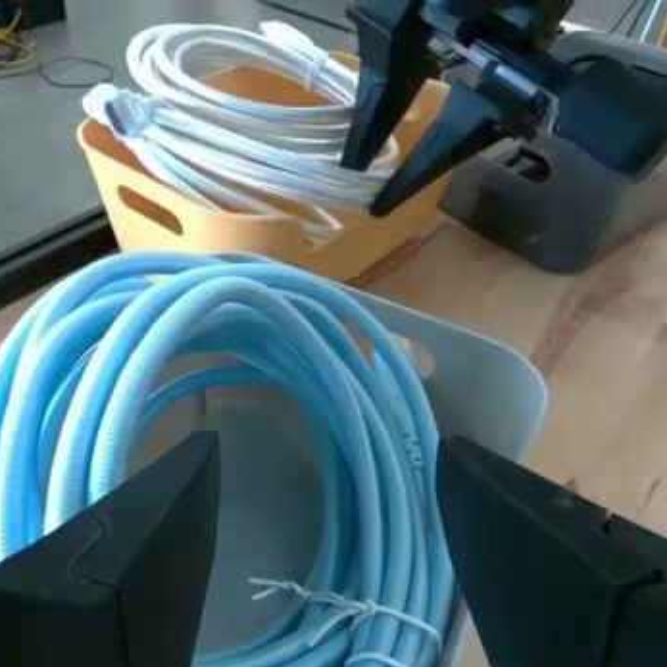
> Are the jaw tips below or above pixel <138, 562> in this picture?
above
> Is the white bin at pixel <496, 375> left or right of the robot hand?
right
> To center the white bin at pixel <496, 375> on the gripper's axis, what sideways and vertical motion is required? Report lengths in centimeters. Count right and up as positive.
[6.9, -2.9]
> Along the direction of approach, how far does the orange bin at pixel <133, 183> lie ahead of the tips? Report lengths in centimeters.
19.9
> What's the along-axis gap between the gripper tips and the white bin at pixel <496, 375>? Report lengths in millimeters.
109
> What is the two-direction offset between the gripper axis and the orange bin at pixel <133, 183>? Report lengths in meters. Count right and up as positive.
[-0.075, 0.030]
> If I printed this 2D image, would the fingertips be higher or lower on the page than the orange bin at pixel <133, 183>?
lower
